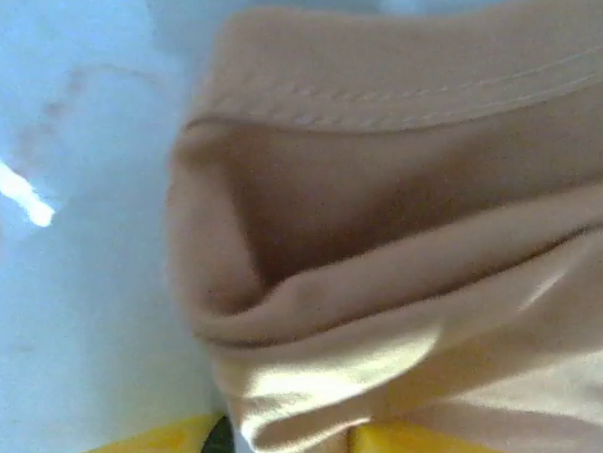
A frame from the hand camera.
**Say whether the shirt at [403, 264] is located less than 0.1m from the camera that shot this.**
Yes.

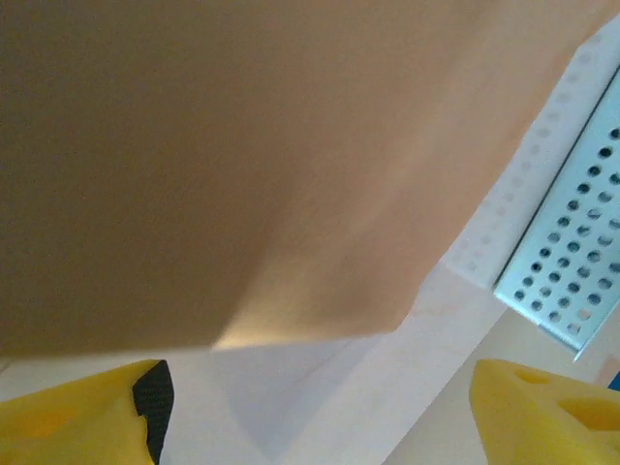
**Say whether the tan cloth at [252, 164] is located less than 0.3m from the camera that shot this.**
Yes.

